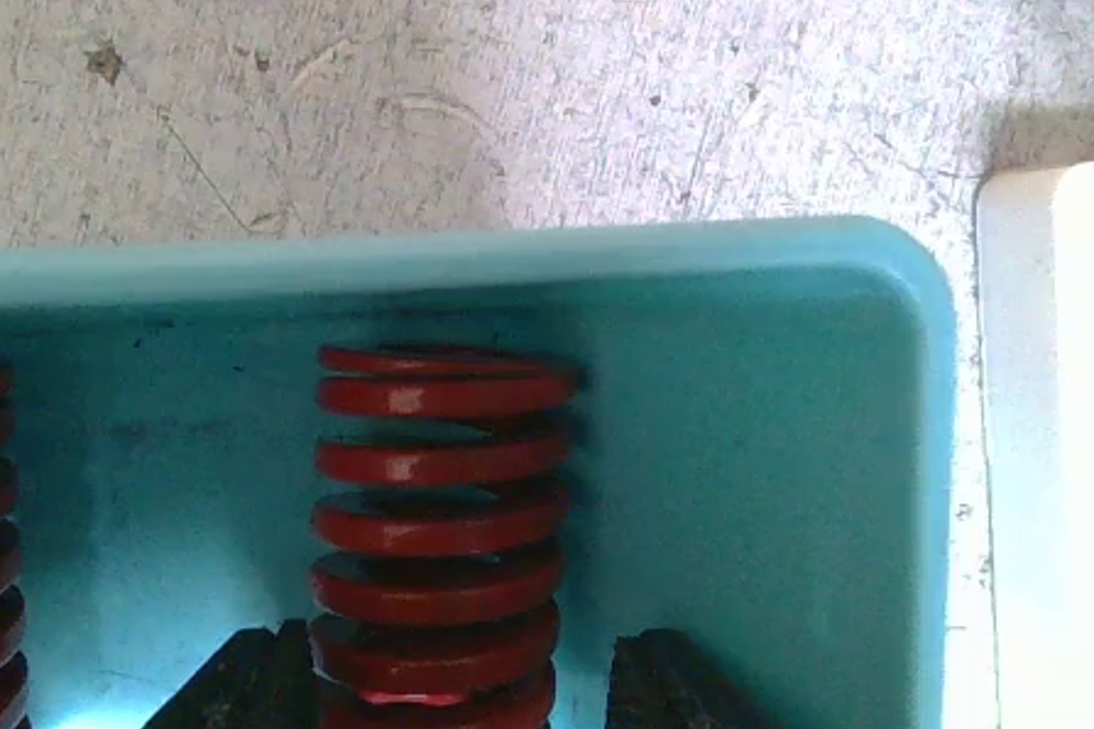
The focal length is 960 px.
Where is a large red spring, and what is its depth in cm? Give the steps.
Location: (436, 632)
Endpoints: (313, 584), (550, 597)
Size in pixels = √((550 - 313)² + (597 - 584)²) = 237 px
Real size ≈ 2.6 cm
Depth = focal length × real size / size in pixels = 960 × 2.6 / 237 = 10.5 cm
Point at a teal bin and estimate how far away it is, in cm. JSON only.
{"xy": [762, 461], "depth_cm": 8.1}
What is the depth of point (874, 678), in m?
0.069
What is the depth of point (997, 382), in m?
0.153
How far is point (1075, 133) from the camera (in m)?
0.153
